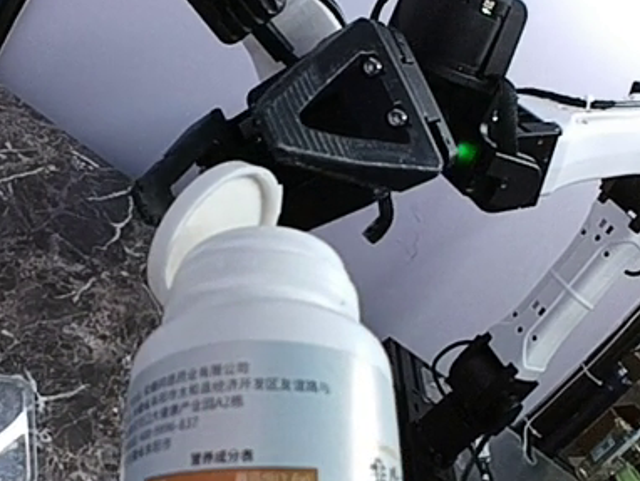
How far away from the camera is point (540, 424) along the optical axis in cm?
85.7

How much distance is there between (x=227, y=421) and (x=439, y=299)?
29.90 inches

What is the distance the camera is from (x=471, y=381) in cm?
57.7

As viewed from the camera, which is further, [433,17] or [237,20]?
[433,17]

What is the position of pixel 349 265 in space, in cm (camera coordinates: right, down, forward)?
(4.0, 3.4, 79.0)

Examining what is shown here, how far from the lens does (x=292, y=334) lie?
0.088 meters

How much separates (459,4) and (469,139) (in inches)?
3.31

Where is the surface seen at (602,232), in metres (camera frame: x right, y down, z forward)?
(0.273, -0.010, 0.511)

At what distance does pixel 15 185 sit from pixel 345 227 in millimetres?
430

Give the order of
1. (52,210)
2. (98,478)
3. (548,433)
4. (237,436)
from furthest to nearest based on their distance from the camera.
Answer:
1. (548,433)
2. (52,210)
3. (98,478)
4. (237,436)

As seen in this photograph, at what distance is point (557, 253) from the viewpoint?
772 millimetres

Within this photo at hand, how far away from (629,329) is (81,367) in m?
0.760

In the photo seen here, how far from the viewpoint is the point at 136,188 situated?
0.196 meters

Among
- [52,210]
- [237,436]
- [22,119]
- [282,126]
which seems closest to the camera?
[237,436]

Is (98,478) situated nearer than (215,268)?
No

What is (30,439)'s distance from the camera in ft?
1.003

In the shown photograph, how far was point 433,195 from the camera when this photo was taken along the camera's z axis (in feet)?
2.491

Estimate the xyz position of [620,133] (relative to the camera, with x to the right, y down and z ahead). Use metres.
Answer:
(0.225, -0.080, 0.386)

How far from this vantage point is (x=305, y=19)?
0.250 meters

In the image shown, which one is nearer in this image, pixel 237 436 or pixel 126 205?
pixel 237 436

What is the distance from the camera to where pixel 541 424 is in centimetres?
85.7

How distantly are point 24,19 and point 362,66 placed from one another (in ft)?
2.300

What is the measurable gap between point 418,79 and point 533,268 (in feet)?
2.040
